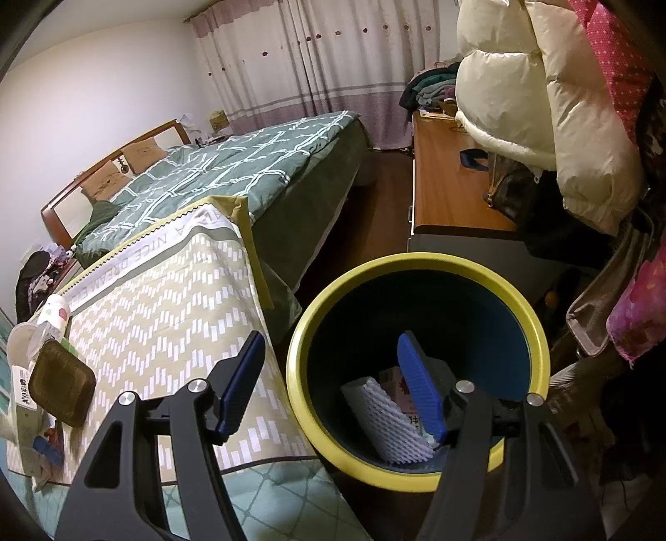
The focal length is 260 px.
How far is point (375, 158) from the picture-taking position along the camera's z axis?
2487mm

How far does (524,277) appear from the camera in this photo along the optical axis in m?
0.48

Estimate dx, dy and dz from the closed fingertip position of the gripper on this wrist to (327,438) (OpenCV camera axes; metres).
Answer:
(-0.003, 0.080, 0.023)

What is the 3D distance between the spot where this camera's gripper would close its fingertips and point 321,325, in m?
0.12

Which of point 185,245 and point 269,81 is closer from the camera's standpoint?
point 185,245

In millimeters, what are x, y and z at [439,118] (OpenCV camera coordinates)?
(691, -967, 1294)

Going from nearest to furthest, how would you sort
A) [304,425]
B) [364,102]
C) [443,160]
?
[304,425] < [443,160] < [364,102]

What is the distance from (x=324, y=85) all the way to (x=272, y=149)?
5.621ft

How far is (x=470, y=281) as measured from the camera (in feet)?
0.81

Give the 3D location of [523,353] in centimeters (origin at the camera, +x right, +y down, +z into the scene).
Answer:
(18.2, 7.7, 18.2)

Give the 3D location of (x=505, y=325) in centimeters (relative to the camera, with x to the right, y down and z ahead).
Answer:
(18.2, 5.5, 21.5)

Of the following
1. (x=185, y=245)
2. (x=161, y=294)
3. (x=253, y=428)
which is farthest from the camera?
(x=185, y=245)

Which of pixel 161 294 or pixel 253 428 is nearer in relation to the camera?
pixel 253 428

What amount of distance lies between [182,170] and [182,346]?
189.7 cm

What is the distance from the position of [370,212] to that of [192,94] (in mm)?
2852

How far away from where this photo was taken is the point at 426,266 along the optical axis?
0.27 m

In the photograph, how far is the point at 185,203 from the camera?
93.1 cm

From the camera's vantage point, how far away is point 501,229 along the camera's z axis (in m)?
0.46

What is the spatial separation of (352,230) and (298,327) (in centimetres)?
141.7

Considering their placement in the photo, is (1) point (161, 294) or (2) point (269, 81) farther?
(2) point (269, 81)

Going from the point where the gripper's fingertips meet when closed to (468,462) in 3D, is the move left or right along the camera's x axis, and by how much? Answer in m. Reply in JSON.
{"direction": "right", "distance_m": 0.032}

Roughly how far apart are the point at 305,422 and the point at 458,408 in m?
0.13

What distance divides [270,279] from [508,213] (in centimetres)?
65.8

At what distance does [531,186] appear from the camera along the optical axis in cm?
25.6

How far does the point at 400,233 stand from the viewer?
149.5 centimetres

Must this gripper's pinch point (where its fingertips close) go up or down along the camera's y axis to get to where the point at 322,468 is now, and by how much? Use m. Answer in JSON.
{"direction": "down", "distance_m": 0.095}

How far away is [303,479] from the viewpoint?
0.12 m
